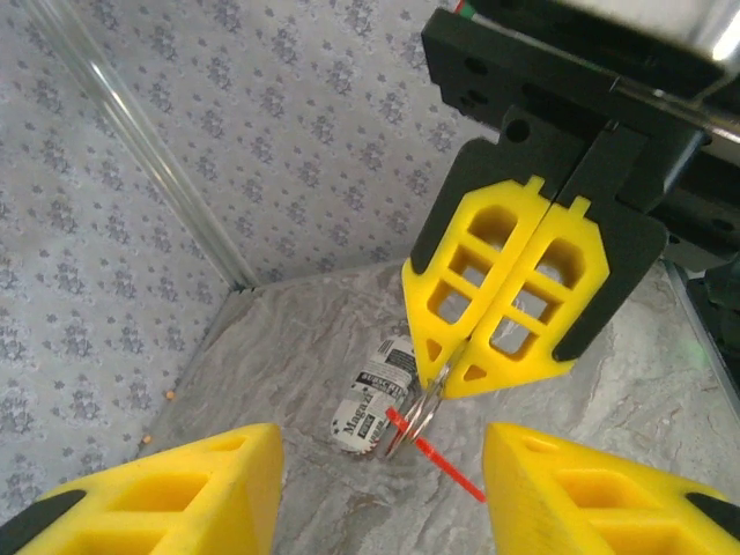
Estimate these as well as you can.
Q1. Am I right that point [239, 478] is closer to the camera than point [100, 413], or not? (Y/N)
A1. Y

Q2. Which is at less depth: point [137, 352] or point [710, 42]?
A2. Point [710, 42] sits closer.

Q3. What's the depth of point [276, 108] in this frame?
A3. Close to 70.2 cm.

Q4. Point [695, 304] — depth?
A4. Depth: 49.8 cm.

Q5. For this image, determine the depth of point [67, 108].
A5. 66.2 cm, roughly.

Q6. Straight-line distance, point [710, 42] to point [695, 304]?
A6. Estimated: 53.9 cm.

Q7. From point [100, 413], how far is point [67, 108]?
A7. It's about 44.7 cm.

